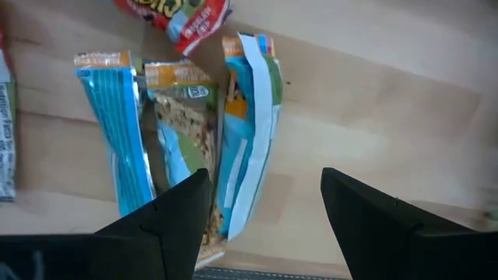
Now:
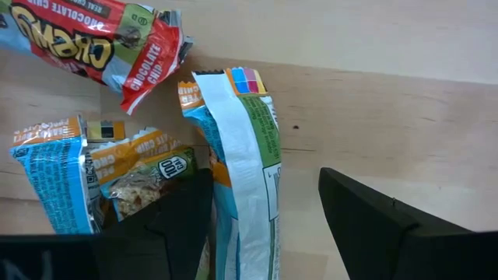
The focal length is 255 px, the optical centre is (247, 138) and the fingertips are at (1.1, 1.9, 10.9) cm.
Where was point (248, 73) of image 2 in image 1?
[267, 39]
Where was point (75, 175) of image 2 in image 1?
[130, 95]
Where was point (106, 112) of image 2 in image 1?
[145, 51]
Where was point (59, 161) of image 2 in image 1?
[117, 84]
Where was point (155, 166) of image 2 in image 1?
[185, 87]
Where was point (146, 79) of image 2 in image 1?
[196, 31]
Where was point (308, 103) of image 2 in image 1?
[298, 67]
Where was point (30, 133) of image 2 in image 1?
[88, 59]
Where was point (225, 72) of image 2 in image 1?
[254, 36]
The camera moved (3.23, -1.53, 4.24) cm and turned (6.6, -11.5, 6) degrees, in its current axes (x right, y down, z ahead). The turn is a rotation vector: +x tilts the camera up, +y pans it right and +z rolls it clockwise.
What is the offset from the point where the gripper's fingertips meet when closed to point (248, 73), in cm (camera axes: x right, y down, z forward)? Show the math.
Match in image 1: (267, 39)
Lens distortion: small
Corrected for the turn = (267, 39) rotated by (-6.6, 11.5, -6) degrees = (309, 65)
Parallax in x = 309 - 248 = 61 px
Pixels from centre = 309 - 247 = 62 px
Depth = (focal length × move right - pixels from centre × move ahead) / parallax = (255 × 3.23 - 62 × 4.24) / 61 = (823.65 - 262.88) / 61 = 560.77 / 61 = 9.2 cm
Right of the camera = (x - centre x) × depth / focal length = (248 - 247) × 9.2 / 255 = 0.0 cm
Down from the camera = (y - centre y) × depth / focal length = (73 - 138) × 9.2 / 255 = -2.3 cm
From the fingertips = (right, down, depth) - fingertips = (0.0, -2.3, 9.2) - (1.1, 1.9, 10.9) = (-1.1, -4.2, -1.7) cm
Would the fingertips close on that exact spot? no
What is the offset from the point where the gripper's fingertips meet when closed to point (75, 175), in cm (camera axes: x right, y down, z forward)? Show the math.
Match in image 1: (130, 95)
Lens distortion: small
Corrected for the turn = (130, 95) rotated by (-6.6, 11.5, -6) degrees = (186, 136)
Parallax in x = 186 - 75 = 111 px
Pixels from centre = 186 - 247 = -61 px
Depth = (focal length × move right - pixels from centre × move ahead) / parallax = (255 × 3.23 - (-61) × 4.24) / 111 = (823.65 - (-258.64)) / 111 = 1082.29 / 111 = 9.8 cm
Right of the camera = (x - centre x) × depth / focal length = (75 - 247) × 9.8 / 255 = -6.6 cm
Down from the camera = (y - centre y) × depth / focal length = (175 - 138) × 9.8 / 255 = 1.4 cm
From the fingertips = (right, down, depth) - fingertips = (-6.6, 1.4, 9.8) - (1.1, 1.9, 10.9) = (-7.7, -0.5, -1.1) cm
Would the fingertips close on that exact spot? no
